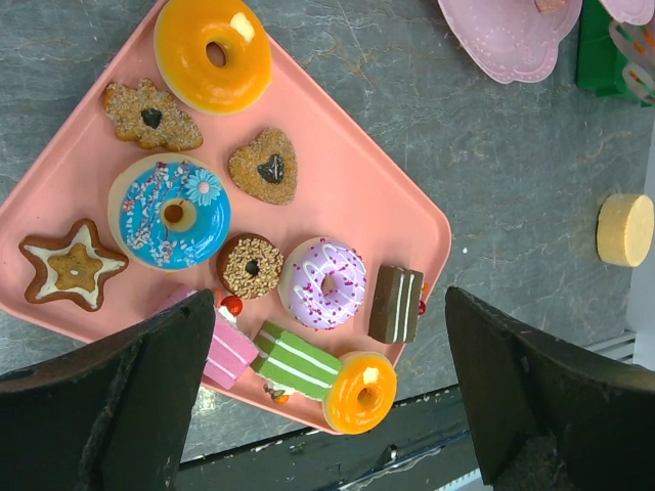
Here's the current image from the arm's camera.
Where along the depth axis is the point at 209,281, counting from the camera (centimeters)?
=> It's roughly 27.0 centimeters from the lens.
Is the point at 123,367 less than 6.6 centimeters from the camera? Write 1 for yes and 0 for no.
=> 0
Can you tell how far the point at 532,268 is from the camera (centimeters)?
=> About 50.7 centimeters.
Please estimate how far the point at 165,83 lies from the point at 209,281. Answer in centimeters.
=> I get 12.7 centimeters.
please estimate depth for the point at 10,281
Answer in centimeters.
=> Roughly 21.0 centimeters.
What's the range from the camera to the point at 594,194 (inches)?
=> Maybe 22.7 inches.
